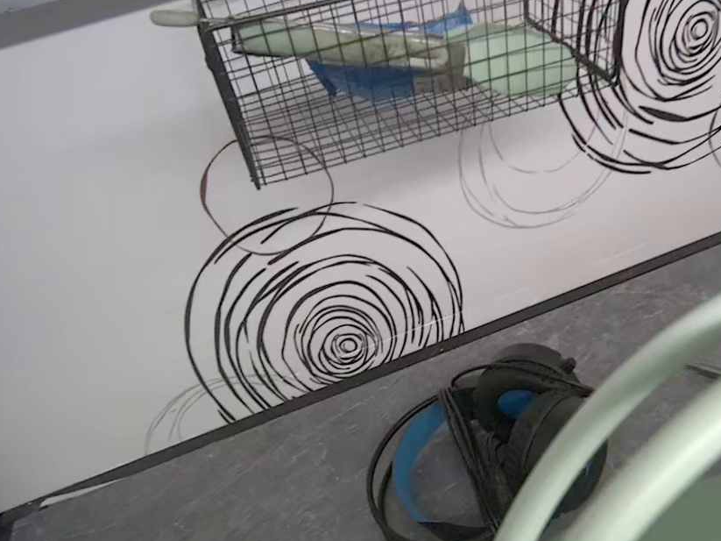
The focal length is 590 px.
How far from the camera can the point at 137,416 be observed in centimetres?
70.7

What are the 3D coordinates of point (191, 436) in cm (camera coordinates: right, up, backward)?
(-19.4, -18.8, -73.0)

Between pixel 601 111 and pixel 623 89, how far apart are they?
3.1 cm

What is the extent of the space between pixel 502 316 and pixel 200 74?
1.355 ft

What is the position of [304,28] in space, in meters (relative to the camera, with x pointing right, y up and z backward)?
(-0.026, 0.123, -0.366)

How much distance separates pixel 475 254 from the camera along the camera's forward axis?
0.697 m

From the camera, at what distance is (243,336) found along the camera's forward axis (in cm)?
68.7

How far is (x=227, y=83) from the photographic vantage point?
1.210 feet

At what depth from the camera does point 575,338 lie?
0.646 meters

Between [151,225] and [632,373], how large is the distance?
0.581 meters

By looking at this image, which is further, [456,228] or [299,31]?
[456,228]

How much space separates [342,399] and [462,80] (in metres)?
0.382

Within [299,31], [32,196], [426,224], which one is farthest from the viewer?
[426,224]

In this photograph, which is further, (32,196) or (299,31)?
(32,196)

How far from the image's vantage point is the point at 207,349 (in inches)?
27.04

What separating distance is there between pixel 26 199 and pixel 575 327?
54.7cm

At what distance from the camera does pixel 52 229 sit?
0.601 metres

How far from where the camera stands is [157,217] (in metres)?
0.614

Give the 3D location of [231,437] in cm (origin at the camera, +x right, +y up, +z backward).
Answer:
(-13.8, -17.8, -67.5)

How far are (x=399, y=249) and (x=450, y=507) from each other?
276mm

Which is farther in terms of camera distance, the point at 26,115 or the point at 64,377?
the point at 64,377

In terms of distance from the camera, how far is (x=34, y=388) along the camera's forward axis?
2.198ft

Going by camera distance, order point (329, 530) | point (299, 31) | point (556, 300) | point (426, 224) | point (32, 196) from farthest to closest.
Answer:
point (556, 300), point (426, 224), point (32, 196), point (329, 530), point (299, 31)
